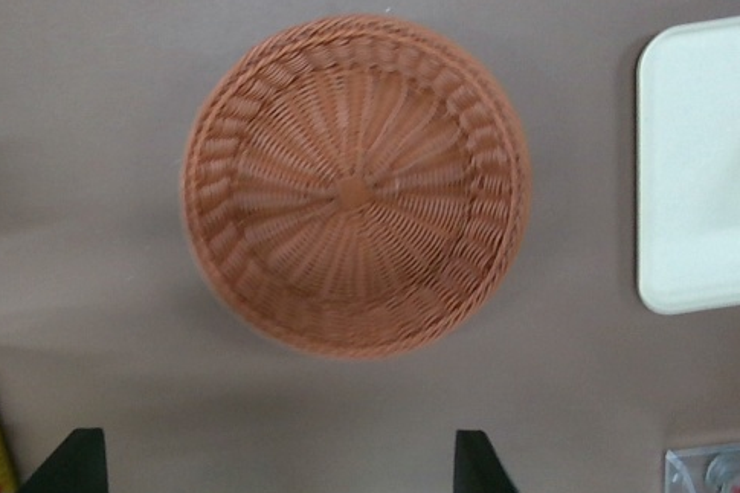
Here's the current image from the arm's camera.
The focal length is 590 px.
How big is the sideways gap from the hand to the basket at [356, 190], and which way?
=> 39 millimetres right or so.
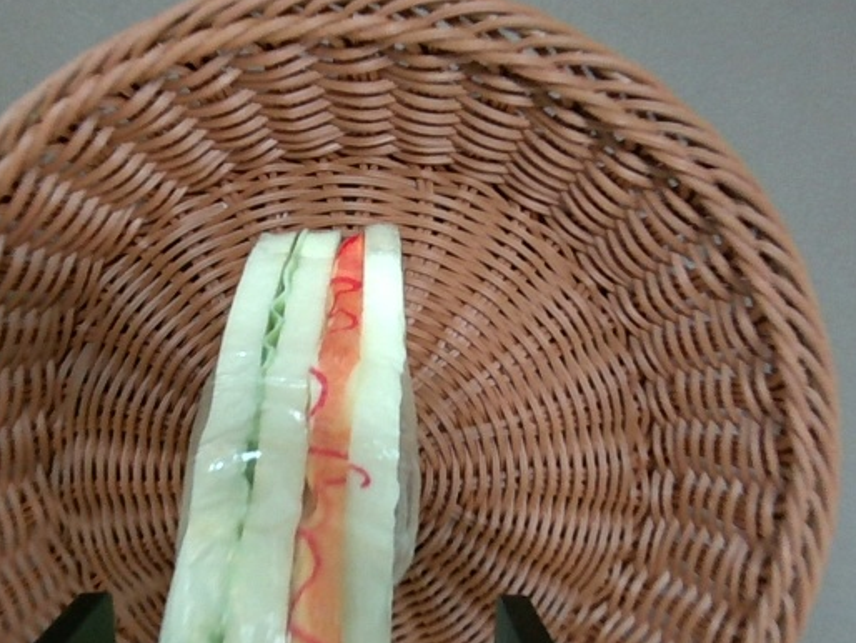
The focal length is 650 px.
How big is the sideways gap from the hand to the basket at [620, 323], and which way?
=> 105 millimetres right or so.
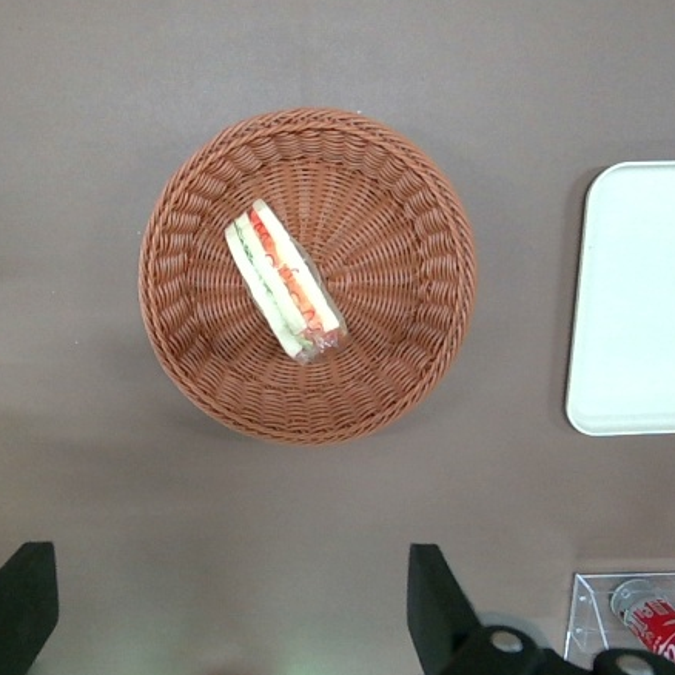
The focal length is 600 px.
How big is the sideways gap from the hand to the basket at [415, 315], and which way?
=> 141 millimetres right or so.
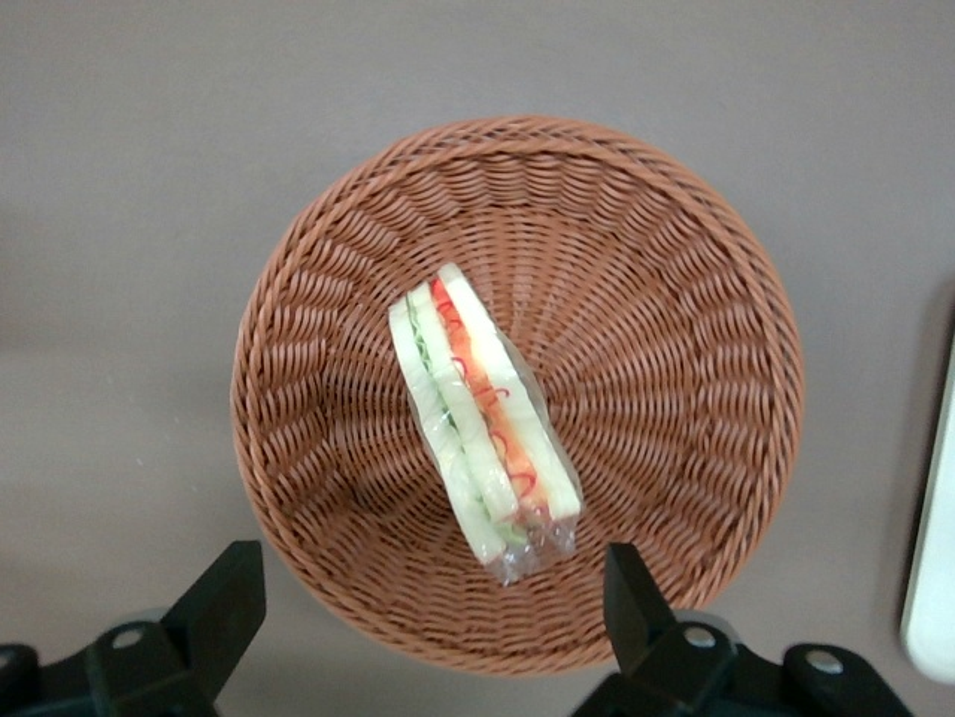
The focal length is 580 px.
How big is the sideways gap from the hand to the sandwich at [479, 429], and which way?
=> 12 millimetres right or so.
